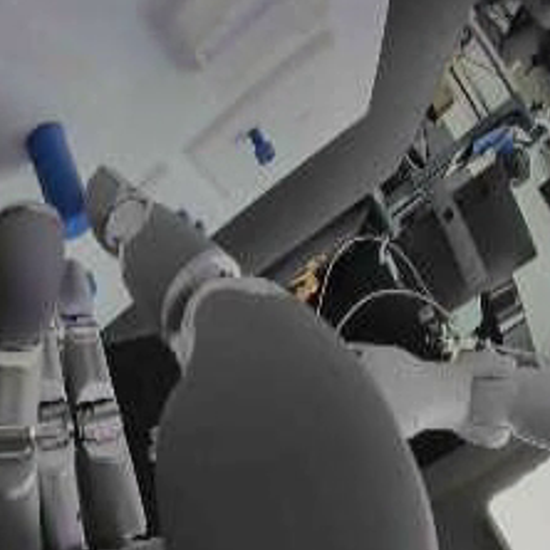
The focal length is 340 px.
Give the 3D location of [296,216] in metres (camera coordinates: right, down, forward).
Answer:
(0.034, -0.073, 0.540)

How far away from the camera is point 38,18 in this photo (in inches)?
3.20

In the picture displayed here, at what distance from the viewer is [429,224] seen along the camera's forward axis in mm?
1243

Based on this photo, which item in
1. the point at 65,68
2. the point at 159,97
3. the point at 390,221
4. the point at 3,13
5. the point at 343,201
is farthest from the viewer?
the point at 390,221

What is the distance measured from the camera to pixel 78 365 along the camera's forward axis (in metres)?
0.096

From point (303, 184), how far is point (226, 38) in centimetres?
28.7

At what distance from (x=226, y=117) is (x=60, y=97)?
0.109m

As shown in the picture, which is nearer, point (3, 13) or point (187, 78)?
point (3, 13)

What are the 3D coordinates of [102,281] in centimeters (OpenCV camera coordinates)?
(-14.9, 0.1, 26.7)

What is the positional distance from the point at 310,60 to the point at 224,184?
108 millimetres

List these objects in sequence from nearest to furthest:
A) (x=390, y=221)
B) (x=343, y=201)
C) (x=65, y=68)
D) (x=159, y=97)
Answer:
(x=65, y=68) < (x=159, y=97) < (x=343, y=201) < (x=390, y=221)

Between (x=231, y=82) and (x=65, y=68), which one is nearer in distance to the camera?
(x=65, y=68)

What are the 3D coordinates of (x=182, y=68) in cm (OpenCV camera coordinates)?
(-3.8, -8.0, 14.7)

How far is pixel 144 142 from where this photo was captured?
0.171 m

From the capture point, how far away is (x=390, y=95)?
13.88 inches

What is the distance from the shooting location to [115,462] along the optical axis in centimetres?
9.2

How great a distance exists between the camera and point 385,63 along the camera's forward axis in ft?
0.935

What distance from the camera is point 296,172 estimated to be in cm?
37.8

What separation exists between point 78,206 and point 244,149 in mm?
166

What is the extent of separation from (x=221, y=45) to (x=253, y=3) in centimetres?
2.3

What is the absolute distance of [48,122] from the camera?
11.4 cm

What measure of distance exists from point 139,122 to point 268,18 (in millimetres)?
77
